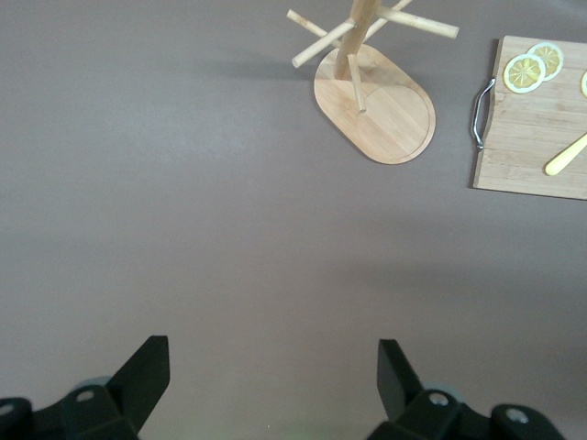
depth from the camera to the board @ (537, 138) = 0.571m
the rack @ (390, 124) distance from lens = 0.579m
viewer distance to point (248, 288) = 0.634m
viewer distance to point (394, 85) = 0.569m
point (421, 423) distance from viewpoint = 0.093m
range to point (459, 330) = 0.638m
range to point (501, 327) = 0.635m
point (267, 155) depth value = 0.598m
